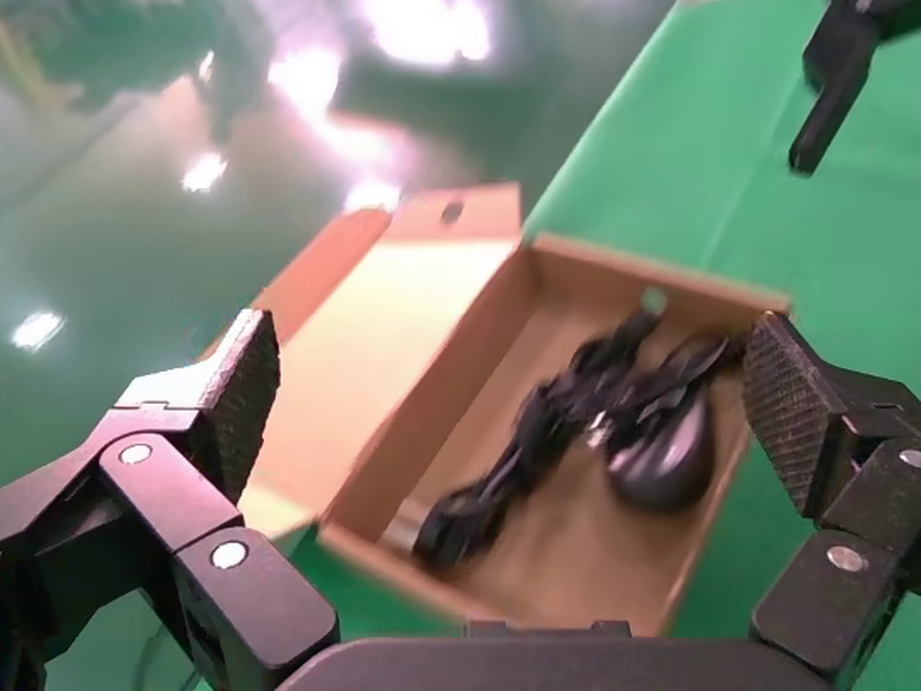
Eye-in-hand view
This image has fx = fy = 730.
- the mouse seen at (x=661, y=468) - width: 0.041 m
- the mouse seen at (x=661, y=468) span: 0.062 m
